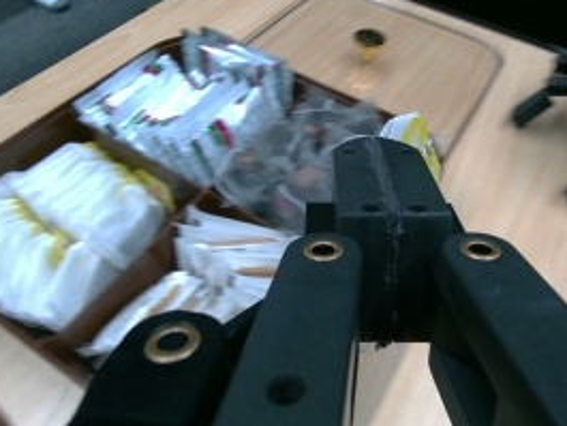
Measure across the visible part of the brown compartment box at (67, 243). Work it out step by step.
Physical size ≈ 13.3 cm
Opposite edges: (5, 325), (138, 152)
Apparent size = √((138 − 5)² + (325 − 152)²) = 218 px
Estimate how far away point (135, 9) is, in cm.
163.4
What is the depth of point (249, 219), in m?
0.289
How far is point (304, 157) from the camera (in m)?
0.326
